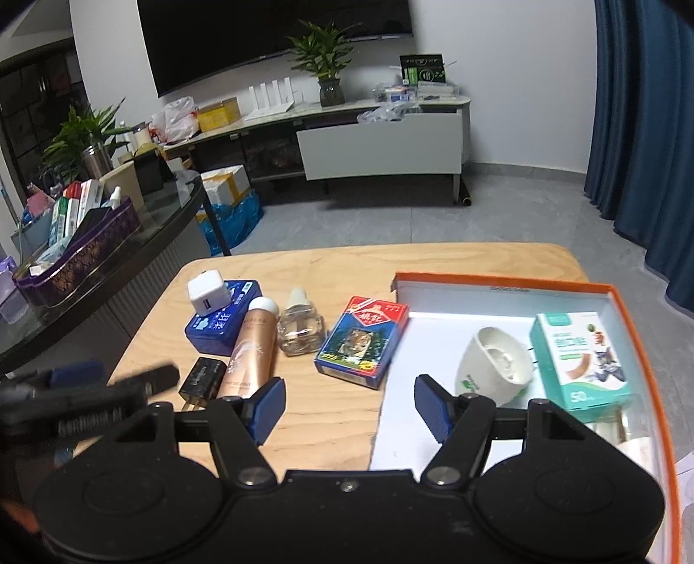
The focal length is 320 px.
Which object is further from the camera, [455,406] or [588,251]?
[588,251]

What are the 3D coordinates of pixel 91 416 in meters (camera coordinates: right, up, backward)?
(-0.112, -0.048, -0.099)

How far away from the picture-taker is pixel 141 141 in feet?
4.132

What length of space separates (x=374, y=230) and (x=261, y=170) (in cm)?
61.4

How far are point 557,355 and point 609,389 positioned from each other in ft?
0.178

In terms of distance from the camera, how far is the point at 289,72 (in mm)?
1210

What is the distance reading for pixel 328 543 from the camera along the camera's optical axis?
40mm

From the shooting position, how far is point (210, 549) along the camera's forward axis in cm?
3.5

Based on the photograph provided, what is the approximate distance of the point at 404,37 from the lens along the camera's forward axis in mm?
1040

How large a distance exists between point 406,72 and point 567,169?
0.952m

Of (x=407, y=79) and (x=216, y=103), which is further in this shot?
(x=216, y=103)

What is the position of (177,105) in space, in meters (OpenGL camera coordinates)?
(-0.841, 0.975, -1.182)

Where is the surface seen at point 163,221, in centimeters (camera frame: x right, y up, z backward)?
(-32.3, 14.6, -47.9)

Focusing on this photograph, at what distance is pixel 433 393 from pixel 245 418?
63 mm

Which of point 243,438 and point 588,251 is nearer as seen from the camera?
point 243,438

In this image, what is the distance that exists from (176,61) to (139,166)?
1.175 m

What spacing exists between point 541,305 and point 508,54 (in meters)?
1.416

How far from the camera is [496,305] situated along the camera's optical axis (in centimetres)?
28.0

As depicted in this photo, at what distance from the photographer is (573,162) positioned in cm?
124.2

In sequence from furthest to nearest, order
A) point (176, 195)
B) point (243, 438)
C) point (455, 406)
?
1. point (176, 195)
2. point (455, 406)
3. point (243, 438)

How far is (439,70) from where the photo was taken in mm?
1059

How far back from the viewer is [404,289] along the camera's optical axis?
0.295 meters

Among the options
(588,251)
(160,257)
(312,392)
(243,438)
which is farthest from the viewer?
(588,251)
